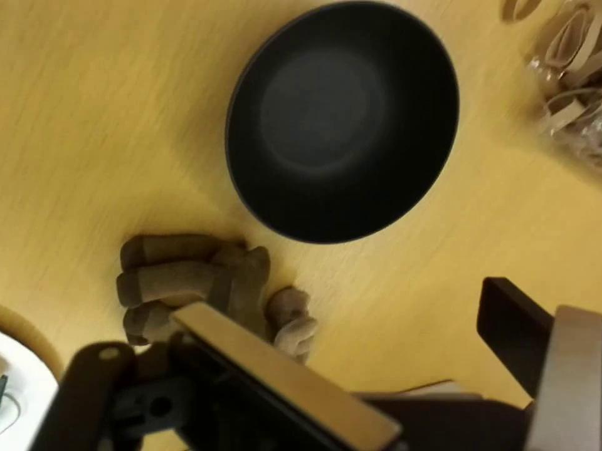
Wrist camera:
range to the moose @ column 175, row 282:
35.4 centimetres.
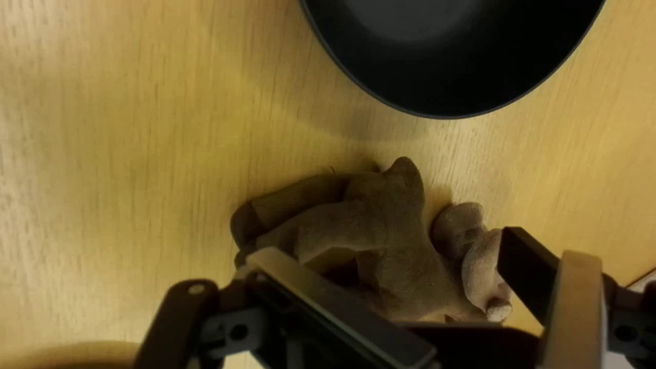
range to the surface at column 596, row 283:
10.7 centimetres.
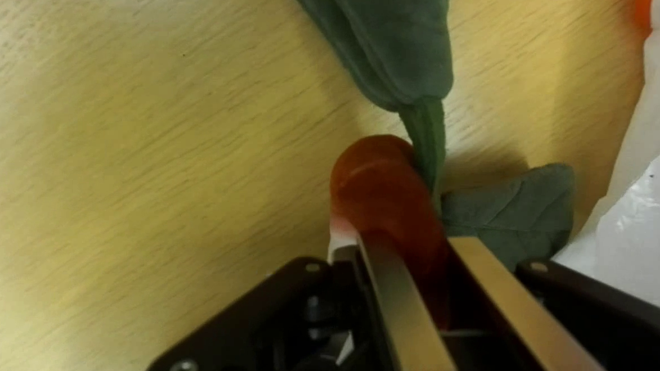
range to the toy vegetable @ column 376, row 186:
14.5 centimetres.
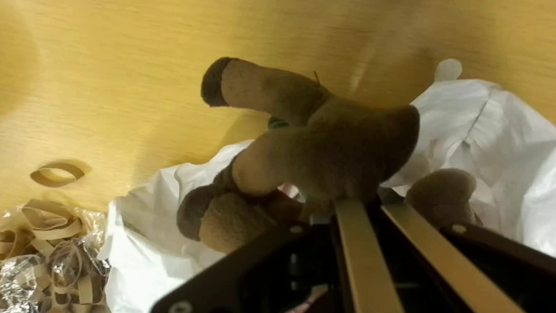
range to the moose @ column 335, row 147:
14.1 centimetres.
